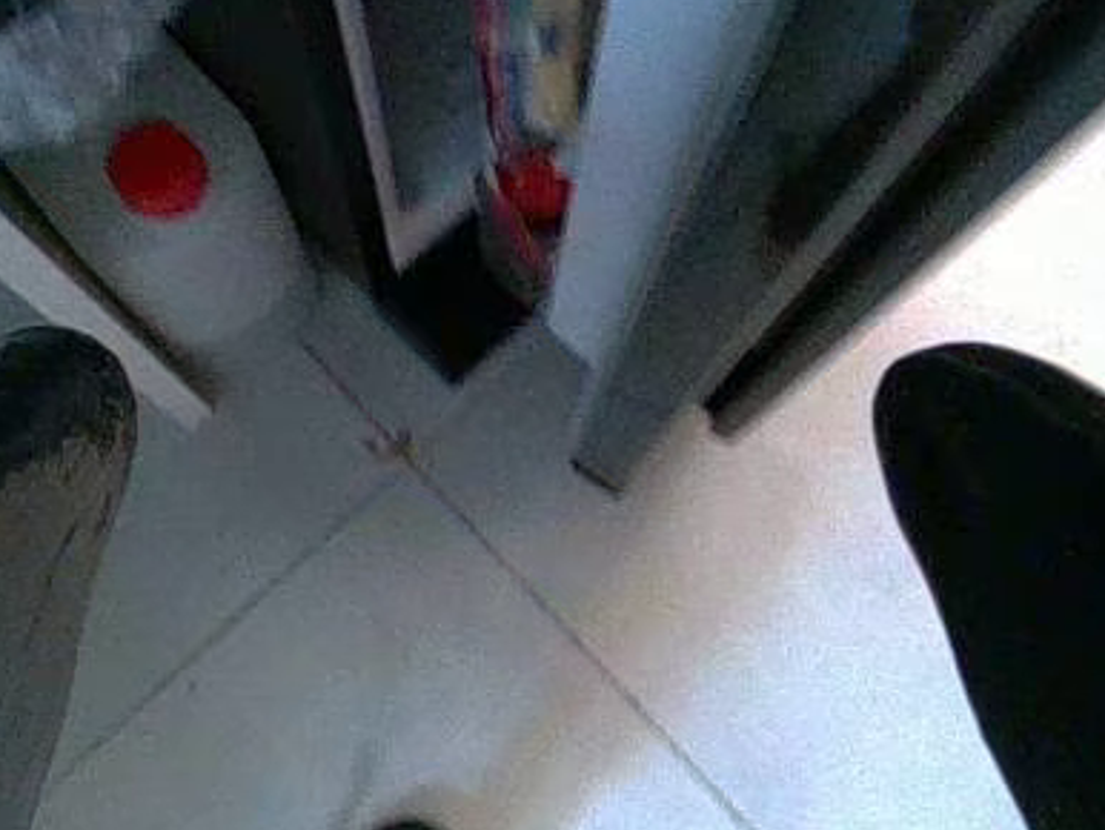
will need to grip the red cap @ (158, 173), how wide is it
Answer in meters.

About 0.052m.

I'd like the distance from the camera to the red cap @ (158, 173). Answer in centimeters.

About 54.6cm.

